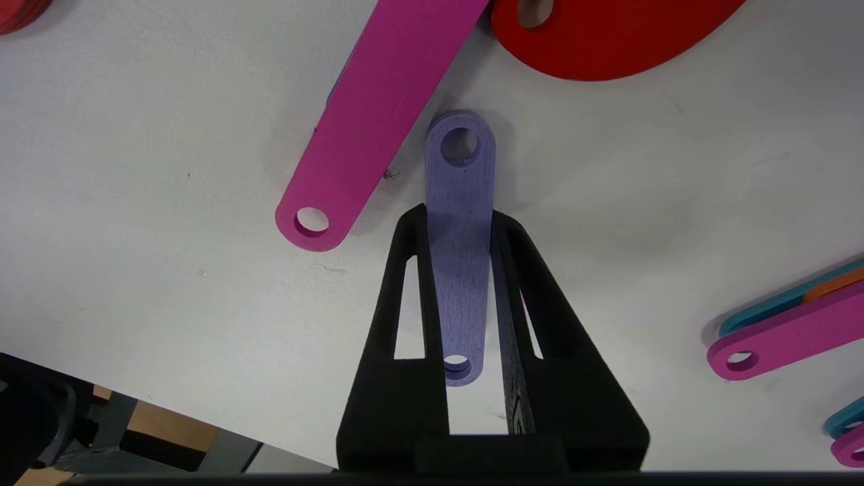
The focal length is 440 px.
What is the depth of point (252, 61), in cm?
10.8
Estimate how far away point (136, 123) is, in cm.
11.8
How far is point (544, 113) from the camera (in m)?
0.113
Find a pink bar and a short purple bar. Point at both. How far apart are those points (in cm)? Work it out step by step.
Pink bar: at (379, 114), depth ~ 10.2 cm
Short purple bar: at (458, 168), depth ~ 11.2 cm
Gap across the image ~ 2.2 cm
Depth gap = 11.2 - 10.2 = 1.0 cm
Distance = sqrt(gap across the image**2 + depth gap**2) = sqrt(2.2**2 + 1.0**2) = 2.4 cm
